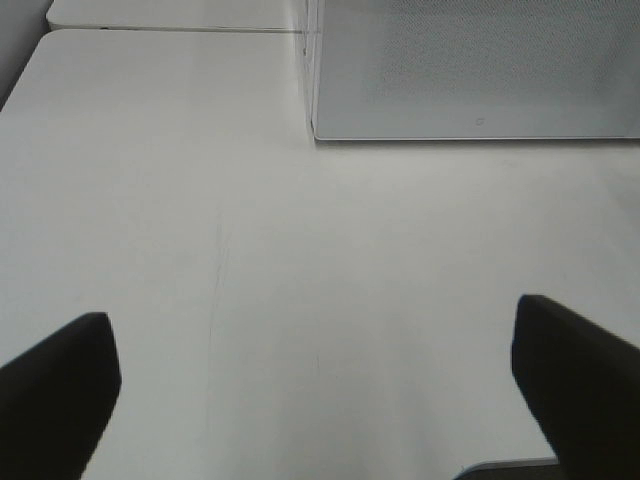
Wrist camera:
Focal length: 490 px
Query: how much do we translate the arm in the plane perpendicular to the gripper's axis to target the microwave at pixel 398,69
I need it in inches. Reply in plain English.
Result: 3 inches to the right and 1 inch up to line up with the microwave at pixel 398,69.
Query: i need the depth for the microwave at pixel 398,69
I need it in inches. Answer in a sentence.
Result: I'd estimate 19 inches.
